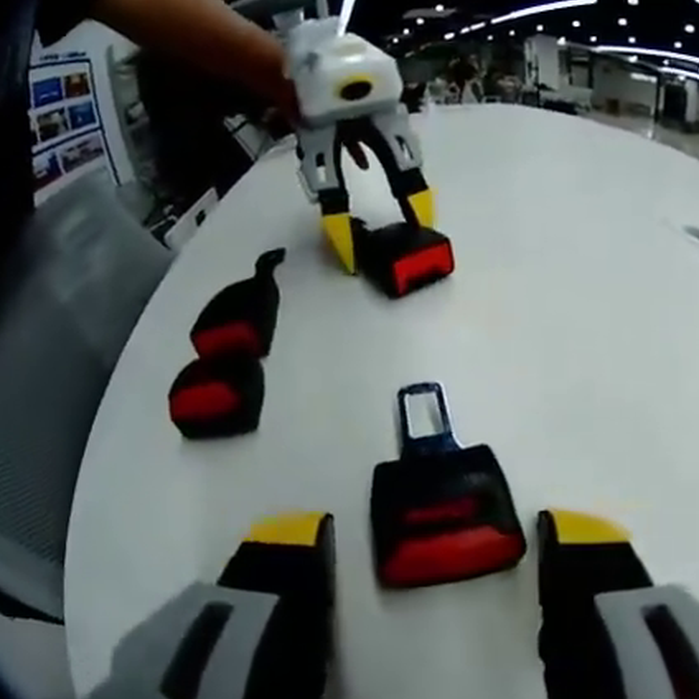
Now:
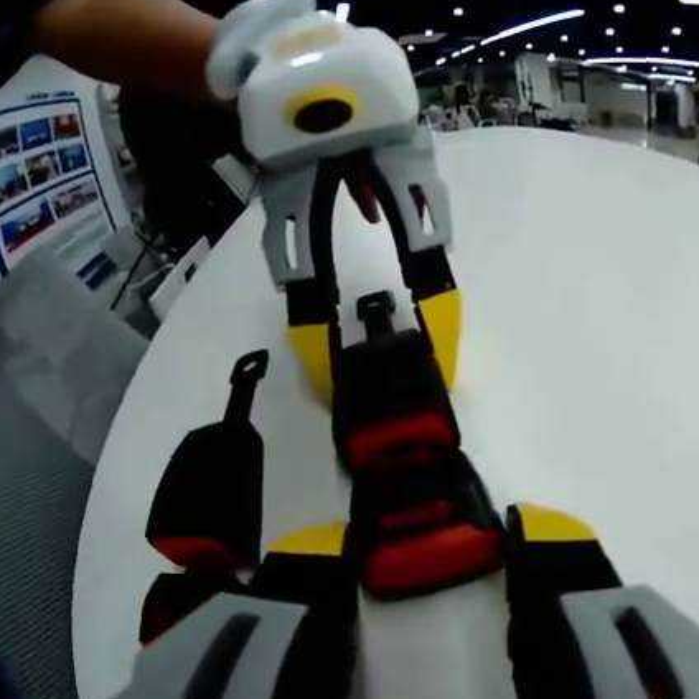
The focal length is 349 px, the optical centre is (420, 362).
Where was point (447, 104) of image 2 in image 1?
[452, 78]
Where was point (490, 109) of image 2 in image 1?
[495, 86]
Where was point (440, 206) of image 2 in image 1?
[414, 145]
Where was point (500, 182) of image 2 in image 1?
[481, 148]
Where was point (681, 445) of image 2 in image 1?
[572, 303]
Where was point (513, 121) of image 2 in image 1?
[516, 99]
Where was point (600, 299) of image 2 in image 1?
[533, 224]
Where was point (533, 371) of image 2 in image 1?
[470, 258]
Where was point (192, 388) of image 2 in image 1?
[219, 278]
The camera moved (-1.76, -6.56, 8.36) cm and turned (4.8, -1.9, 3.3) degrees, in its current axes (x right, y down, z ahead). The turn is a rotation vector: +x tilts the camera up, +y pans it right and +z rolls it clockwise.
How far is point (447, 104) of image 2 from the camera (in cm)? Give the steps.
In image 1: (452, 78)
Lens distortion: too large to triangulate
Depth by eye ~ 459.3 cm
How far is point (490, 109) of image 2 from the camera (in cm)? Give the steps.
In image 1: (495, 86)
Lens distortion: too large to triangulate
Depth by eye ~ 416.7 cm
